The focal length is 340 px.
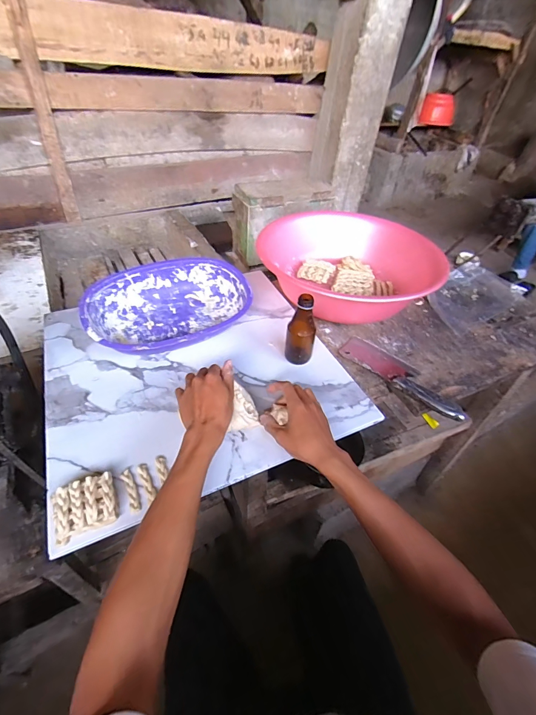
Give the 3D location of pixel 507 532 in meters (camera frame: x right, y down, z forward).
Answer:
(1.001, 0.730, 1.408)

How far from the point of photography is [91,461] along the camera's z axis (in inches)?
18.72

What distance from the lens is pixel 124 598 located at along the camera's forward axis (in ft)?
0.941

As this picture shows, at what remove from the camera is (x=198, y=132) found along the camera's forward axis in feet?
5.307

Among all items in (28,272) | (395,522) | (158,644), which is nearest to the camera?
(158,644)

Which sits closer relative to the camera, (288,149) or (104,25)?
(104,25)

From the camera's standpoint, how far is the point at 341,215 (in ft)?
2.999

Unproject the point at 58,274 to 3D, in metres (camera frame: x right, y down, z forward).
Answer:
(-0.908, -0.359, 1.461)

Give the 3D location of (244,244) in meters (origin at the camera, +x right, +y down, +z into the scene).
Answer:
(-0.084, -0.394, 1.180)

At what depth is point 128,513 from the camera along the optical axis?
0.425m

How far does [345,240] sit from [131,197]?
1.178 meters

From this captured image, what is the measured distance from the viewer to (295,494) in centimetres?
81.6

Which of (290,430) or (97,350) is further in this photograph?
(97,350)

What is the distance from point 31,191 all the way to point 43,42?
50.0 centimetres

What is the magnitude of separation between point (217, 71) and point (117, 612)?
6.288 feet

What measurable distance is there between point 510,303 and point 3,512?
121.2 centimetres

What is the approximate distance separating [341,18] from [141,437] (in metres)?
2.080

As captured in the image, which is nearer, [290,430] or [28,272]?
[290,430]

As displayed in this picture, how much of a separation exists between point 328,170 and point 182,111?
2.761 ft

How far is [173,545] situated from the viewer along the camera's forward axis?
33.2 cm

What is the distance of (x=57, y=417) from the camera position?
1.712ft

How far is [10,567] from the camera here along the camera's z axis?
567 millimetres

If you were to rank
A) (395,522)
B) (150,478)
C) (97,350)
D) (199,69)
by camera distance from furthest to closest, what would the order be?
1. (199,69)
2. (97,350)
3. (150,478)
4. (395,522)
